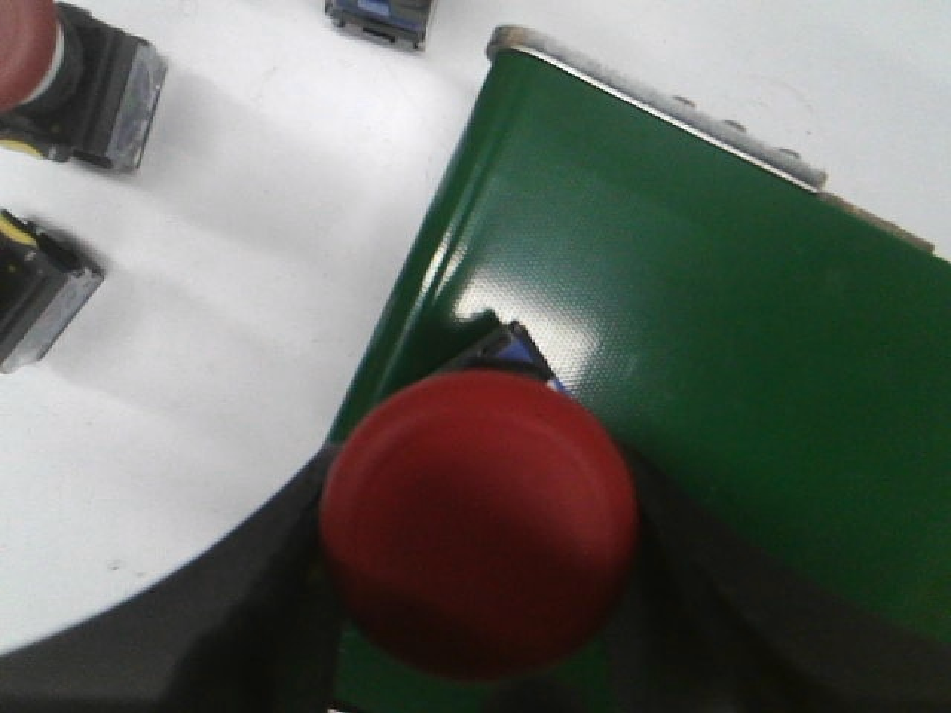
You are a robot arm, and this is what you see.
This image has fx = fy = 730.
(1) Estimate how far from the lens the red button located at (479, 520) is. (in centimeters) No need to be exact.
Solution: It's 9 centimeters away.
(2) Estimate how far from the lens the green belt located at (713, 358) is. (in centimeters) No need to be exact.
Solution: It's 17 centimeters away.
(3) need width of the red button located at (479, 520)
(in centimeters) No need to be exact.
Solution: Looks like 4 centimeters.
